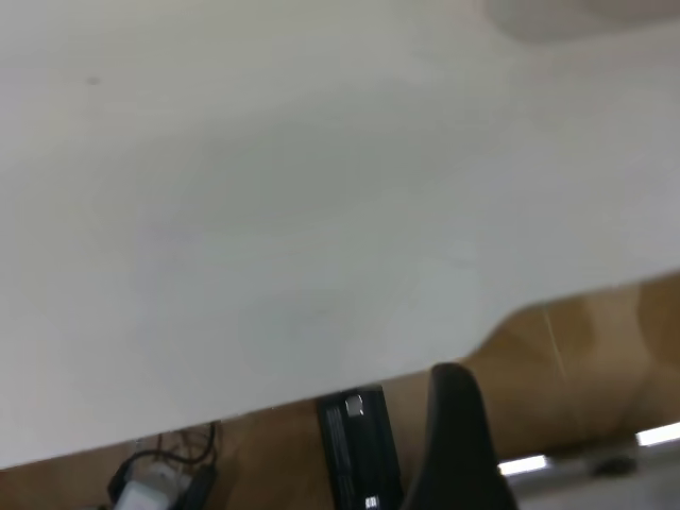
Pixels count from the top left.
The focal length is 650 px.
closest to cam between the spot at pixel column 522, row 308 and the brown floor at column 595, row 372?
the spot at pixel column 522, row 308

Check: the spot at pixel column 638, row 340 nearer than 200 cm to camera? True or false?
true

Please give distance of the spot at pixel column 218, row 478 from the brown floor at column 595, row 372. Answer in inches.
about 27.3 in

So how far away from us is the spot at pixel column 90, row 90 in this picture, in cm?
about 42.5 cm

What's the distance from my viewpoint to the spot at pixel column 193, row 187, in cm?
about 41.5 cm

